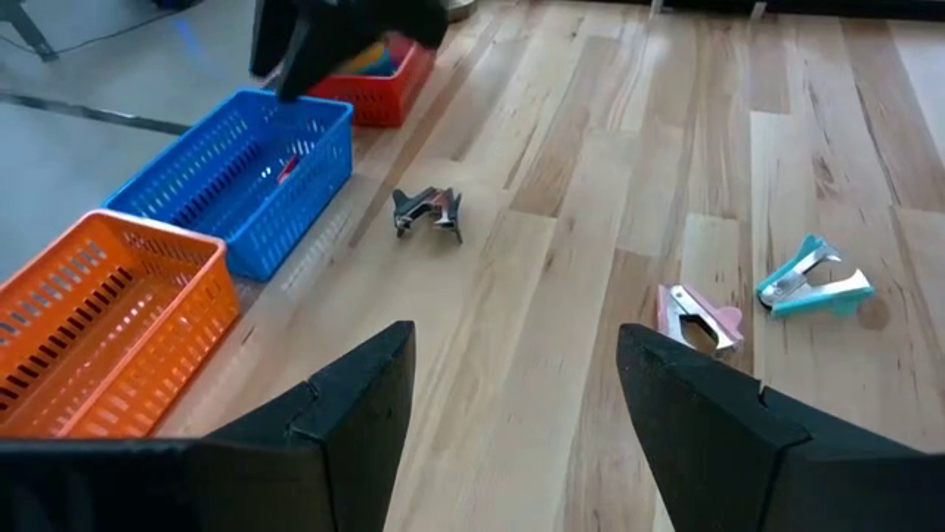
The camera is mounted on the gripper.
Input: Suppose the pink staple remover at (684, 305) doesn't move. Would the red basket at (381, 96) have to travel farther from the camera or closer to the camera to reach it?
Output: closer
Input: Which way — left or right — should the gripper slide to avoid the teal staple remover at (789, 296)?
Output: left
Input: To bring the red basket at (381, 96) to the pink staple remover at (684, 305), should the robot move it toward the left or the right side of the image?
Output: right
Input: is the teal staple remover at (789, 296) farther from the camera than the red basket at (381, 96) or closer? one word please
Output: closer
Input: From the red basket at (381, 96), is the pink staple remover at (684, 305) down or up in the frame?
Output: down
